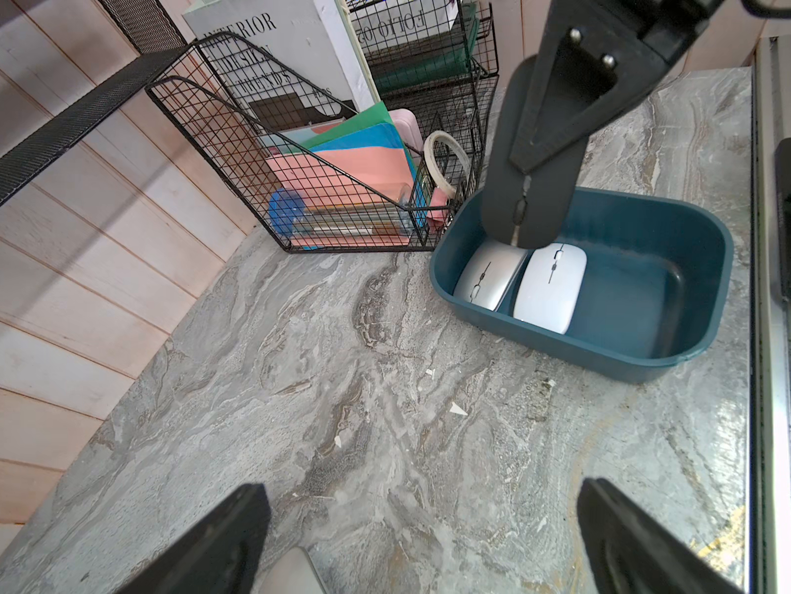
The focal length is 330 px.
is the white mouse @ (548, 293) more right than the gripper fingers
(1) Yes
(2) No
(1) Yes
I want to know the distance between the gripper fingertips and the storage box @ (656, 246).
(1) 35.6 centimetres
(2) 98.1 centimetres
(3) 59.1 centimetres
(1) 35.6 centimetres
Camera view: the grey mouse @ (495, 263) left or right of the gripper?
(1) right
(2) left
(1) right
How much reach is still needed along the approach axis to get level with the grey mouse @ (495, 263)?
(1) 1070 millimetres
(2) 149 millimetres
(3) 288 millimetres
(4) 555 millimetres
(3) 288 millimetres
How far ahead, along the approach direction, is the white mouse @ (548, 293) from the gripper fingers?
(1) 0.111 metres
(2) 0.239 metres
(2) 0.239 metres
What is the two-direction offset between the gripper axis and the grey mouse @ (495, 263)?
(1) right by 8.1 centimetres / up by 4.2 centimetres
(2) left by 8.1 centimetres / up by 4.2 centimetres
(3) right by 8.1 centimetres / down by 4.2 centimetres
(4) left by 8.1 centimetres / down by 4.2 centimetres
(3) right by 8.1 centimetres / down by 4.2 centimetres
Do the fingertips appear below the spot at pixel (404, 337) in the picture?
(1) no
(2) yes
(2) yes
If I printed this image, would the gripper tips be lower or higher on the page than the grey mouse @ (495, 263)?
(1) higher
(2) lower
(2) lower
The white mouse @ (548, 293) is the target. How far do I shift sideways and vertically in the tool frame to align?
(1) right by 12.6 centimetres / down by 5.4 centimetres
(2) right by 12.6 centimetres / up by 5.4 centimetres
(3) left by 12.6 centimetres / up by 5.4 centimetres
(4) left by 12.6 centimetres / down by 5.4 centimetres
(1) right by 12.6 centimetres / down by 5.4 centimetres
